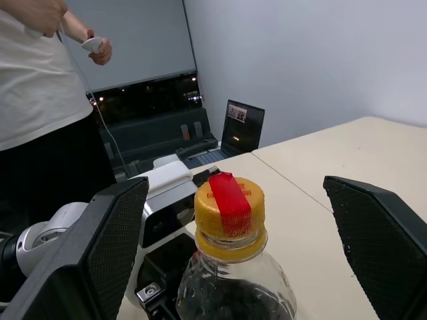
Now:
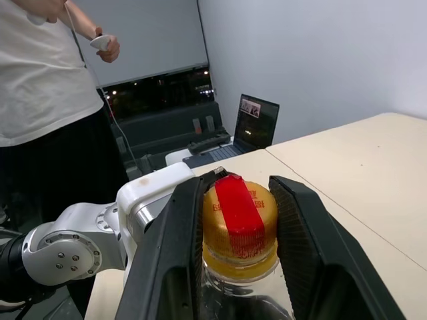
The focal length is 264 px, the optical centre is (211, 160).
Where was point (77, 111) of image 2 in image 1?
[66, 116]
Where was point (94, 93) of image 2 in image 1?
[84, 98]
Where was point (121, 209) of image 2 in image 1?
moved
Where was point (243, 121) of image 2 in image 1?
[230, 126]
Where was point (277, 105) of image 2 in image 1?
[263, 110]
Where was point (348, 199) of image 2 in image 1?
hidden
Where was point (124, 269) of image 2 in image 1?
hidden
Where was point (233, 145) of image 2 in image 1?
[220, 149]
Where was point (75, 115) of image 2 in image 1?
[63, 120]
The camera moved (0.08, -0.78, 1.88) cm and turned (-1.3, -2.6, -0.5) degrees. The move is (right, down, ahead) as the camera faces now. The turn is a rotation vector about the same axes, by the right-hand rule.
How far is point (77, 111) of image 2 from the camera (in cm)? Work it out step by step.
Same point in image 1: (66, 116)
Lens distortion: small
Without the rotation = (66, 116) rotated by (1.3, 2.6, 0.5) degrees = (81, 110)
Disparity in x = 81 - 77 = 4 px, too small to triangulate
Depth ≈ 80.4 cm
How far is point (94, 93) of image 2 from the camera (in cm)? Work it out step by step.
Same point in image 1: (84, 98)
Lens distortion: small
Without the rotation = (84, 98) rotated by (1.3, 2.6, 0.5) degrees = (98, 92)
Disparity in x = 98 - 94 = 4 px, too small to triangulate
Depth ≈ 87.2 cm
